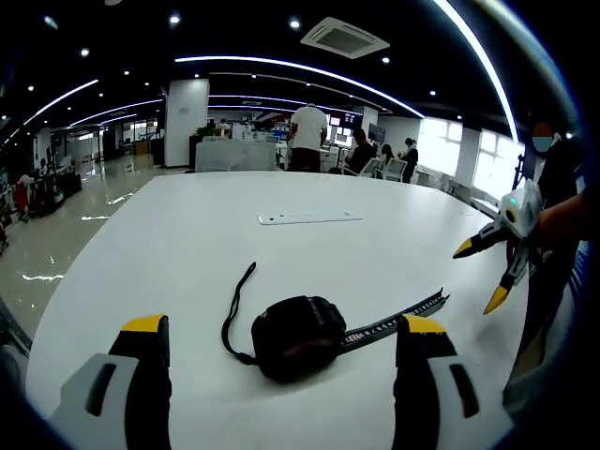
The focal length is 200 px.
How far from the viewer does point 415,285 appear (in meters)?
0.308

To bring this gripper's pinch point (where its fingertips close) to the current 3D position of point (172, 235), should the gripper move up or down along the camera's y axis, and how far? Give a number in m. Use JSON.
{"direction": "up", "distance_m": 0.048}

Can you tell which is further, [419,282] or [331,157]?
[331,157]

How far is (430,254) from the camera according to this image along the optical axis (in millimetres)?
416

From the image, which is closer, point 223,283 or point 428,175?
point 223,283

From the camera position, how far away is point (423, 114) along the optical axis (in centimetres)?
466.7

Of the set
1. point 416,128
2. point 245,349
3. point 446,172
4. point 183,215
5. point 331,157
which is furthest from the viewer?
point 416,128

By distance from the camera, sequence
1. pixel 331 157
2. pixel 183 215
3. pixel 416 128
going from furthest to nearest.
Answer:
pixel 416 128, pixel 331 157, pixel 183 215

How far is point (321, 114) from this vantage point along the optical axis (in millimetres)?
2626

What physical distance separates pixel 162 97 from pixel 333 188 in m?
6.131

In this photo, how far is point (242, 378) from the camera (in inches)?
6.07

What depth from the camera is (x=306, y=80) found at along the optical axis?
14.442ft

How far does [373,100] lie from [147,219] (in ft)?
23.226

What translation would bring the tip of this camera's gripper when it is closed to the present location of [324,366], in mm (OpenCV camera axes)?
(31, 87, 60)

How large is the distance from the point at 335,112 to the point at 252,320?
4.239 m

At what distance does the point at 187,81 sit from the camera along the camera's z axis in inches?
142.65

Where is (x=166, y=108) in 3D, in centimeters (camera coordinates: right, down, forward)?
(-341.5, -330.8, 376.6)

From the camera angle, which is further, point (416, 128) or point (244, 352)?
point (416, 128)

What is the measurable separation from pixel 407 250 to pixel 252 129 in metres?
5.863

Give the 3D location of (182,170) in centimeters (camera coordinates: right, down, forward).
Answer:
(-290.7, -159.5, 445.9)

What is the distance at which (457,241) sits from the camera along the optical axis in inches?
20.42

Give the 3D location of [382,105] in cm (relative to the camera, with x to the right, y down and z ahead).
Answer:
(310.5, -432.7, 531.8)

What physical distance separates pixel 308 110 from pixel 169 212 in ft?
9.249

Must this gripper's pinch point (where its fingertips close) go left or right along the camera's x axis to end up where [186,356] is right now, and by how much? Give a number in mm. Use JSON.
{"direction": "left", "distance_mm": 120}

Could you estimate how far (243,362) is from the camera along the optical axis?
17.2cm

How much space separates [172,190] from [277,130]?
5.344 metres

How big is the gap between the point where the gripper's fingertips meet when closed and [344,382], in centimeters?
11.9
